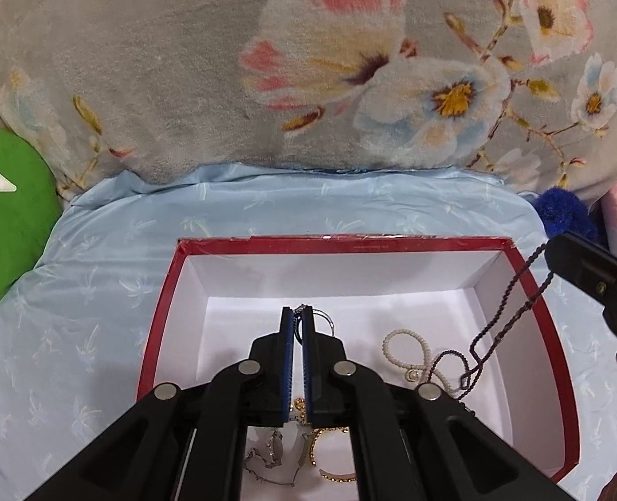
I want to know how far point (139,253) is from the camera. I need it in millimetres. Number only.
295
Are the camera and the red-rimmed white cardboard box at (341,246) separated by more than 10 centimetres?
Yes.
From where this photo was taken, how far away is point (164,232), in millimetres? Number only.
316
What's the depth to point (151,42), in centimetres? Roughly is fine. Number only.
19
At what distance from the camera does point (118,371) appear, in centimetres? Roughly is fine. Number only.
21
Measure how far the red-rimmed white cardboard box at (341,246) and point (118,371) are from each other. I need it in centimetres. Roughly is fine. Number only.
26
